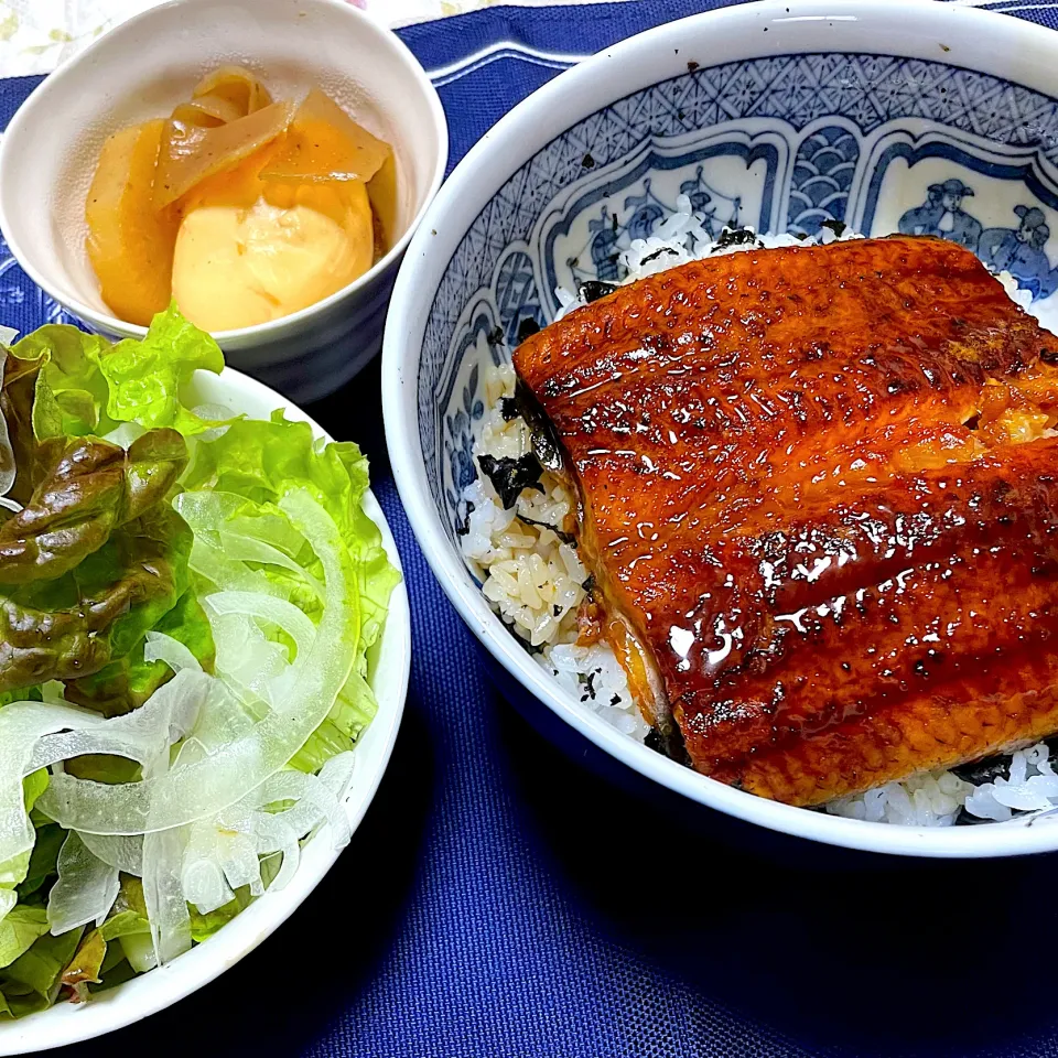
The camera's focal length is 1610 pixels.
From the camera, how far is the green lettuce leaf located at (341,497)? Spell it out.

Thirty-three centimetres.

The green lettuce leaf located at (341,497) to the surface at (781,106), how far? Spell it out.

Twelve centimetres.

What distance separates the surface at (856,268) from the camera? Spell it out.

Thirty-two centimetres.

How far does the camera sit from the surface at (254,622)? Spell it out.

Thirty-two centimetres.

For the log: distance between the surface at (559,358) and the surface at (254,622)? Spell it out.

Eight centimetres.

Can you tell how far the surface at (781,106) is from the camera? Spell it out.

Thirty-four centimetres.

